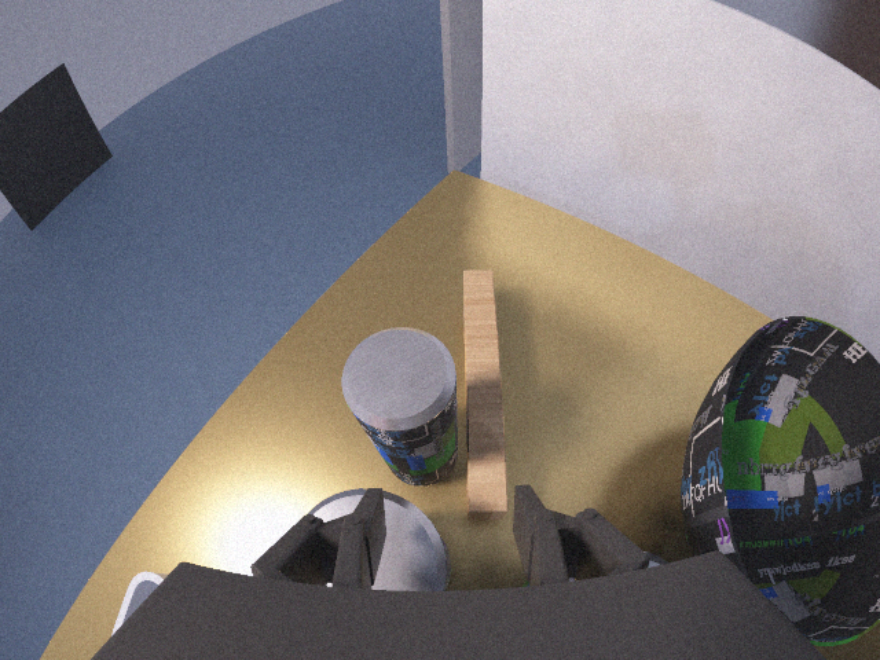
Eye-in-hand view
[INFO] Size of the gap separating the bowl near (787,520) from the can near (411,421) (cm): 13.8
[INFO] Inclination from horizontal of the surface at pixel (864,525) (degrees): 67
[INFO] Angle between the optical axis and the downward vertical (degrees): 33
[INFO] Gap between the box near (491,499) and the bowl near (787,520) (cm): 10.8
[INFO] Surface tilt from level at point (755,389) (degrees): 56
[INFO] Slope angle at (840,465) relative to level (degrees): 56
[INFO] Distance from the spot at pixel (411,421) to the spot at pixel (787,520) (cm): 32.7
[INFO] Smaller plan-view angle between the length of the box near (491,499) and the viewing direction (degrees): 5
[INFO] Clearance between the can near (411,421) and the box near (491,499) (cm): 0.6
